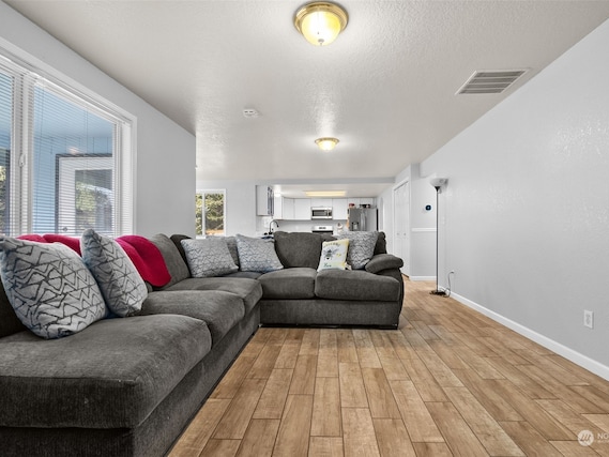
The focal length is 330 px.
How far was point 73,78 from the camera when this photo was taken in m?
2.62

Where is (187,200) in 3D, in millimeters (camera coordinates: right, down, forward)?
(-1574, -376, 4552)

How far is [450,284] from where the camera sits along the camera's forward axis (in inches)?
193

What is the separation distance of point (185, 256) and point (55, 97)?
5.45 feet

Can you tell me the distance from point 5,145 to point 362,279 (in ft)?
9.42

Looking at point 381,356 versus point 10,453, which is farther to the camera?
point 381,356

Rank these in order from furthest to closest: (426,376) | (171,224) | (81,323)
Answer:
1. (171,224)
2. (426,376)
3. (81,323)

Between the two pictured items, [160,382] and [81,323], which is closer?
[160,382]

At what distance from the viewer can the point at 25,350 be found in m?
1.26

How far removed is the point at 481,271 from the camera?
3870 mm

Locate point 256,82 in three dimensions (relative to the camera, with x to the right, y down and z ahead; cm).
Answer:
(-44, -134, 308)

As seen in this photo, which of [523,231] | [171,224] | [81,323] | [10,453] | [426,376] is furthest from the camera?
[171,224]

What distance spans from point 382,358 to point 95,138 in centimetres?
306

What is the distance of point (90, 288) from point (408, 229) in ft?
19.5

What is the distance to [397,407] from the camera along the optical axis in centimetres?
178

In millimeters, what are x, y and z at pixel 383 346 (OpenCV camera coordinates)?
(666, 987, 2765)

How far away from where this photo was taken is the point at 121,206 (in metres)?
3.31

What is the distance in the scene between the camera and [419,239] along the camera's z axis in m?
6.48

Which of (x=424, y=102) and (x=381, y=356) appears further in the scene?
(x=424, y=102)

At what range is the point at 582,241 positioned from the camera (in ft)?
7.56

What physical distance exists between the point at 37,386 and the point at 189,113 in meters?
3.40

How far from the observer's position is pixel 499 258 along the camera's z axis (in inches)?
135

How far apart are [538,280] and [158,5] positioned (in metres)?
3.49
